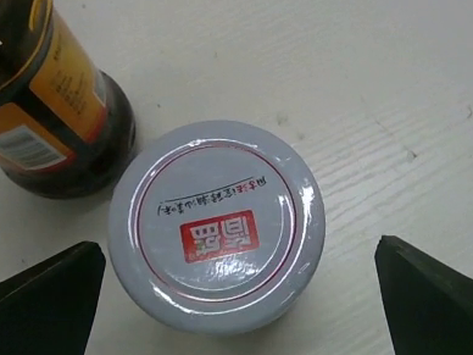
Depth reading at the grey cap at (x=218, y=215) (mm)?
134 millimeters.
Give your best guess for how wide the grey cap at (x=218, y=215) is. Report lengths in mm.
60 millimeters.
